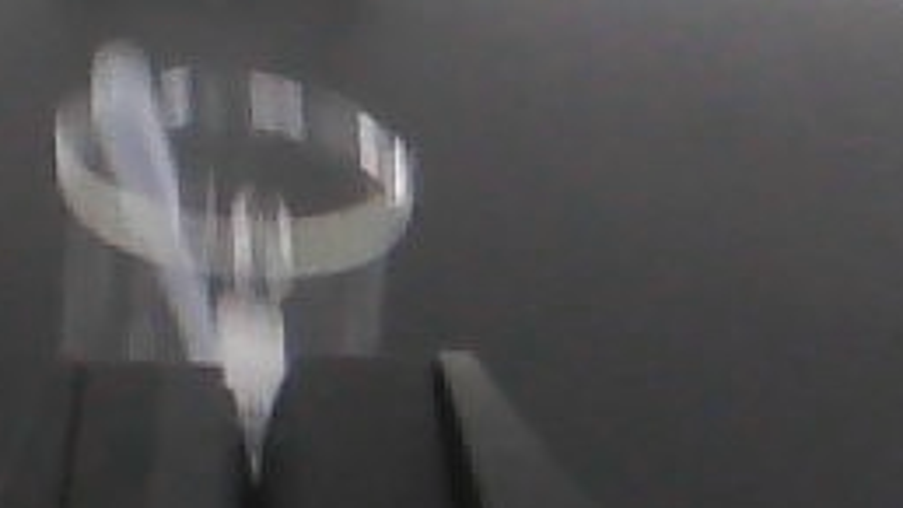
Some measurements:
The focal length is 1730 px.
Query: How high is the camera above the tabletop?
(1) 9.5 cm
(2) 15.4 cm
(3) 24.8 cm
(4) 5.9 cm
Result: 3
